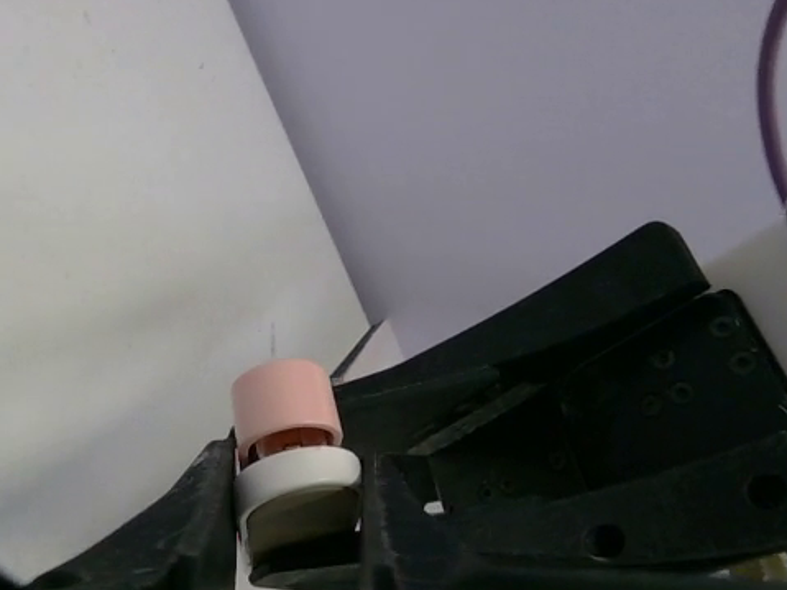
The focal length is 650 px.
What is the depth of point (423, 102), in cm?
72.2
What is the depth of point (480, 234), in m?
0.765
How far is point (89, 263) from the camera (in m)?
0.432
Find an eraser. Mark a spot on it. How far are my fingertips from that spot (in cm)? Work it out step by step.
Where the fingertips would meet: pixel (302, 462), depth: about 14.9 cm
Eraser: pixel (283, 401), depth: about 13.0 cm
Ahead = object depth - fingertip depth = 13.0 - 14.9 = -1.9 cm
Right of the fingertips: about -0.3 cm
Down from the fingertips: about -1.4 cm
Distance = sqrt(ahead^2 + right^2 + down^2) = sqrt((-1.9)^2 + (-0.3)^2 + (-1.4)^2) = 2.4 cm
